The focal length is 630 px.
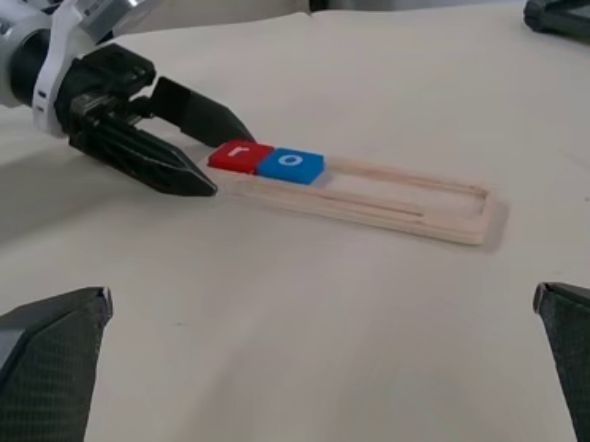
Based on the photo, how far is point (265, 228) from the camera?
0.333 m

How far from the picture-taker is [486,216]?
33.2 centimetres

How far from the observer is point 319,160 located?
373 mm

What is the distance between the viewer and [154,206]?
35.9 centimetres

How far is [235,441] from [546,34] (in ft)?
2.133

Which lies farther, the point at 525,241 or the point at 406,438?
the point at 525,241

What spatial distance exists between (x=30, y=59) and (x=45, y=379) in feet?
1.156

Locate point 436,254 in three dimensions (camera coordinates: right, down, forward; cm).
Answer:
(6.9, 1.6, 30.2)

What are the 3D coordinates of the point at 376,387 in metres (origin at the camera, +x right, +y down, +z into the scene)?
(0.029, 0.060, 0.222)

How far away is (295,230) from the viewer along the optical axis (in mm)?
330

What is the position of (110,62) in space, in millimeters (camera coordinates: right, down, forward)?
(-110, -94, 380)

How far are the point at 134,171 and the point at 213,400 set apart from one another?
185 mm

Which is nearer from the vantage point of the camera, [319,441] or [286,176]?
[319,441]

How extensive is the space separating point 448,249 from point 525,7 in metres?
0.535

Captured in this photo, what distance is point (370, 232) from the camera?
32.5cm

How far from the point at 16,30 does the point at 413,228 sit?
0.260 m

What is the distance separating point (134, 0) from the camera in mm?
338

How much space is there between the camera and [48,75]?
0.359 m

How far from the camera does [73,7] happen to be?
1.157 feet

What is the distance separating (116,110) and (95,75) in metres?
0.023
